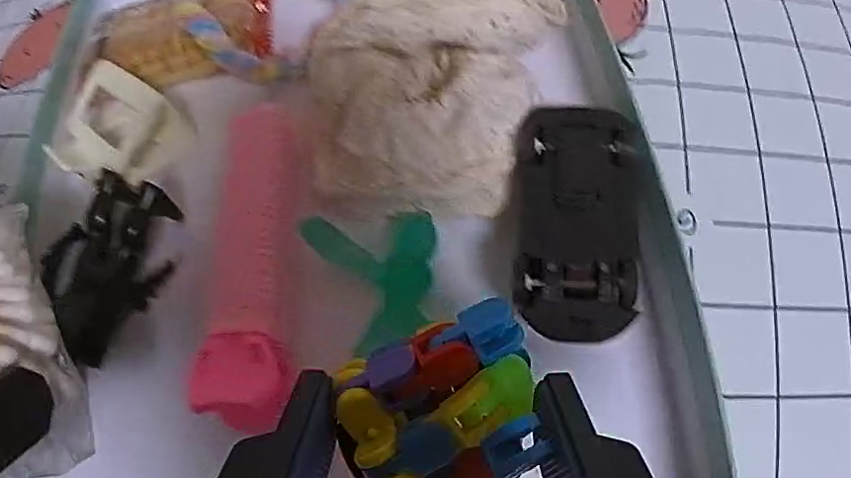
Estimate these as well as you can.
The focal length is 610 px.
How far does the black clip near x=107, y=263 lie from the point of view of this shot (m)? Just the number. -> 0.193
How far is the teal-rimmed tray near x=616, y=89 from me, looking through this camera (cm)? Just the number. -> 18.9
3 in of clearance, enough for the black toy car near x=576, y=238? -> Yes.
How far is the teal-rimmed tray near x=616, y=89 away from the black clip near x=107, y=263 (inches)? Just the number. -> 7.3
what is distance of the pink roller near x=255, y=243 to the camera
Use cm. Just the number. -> 18.0
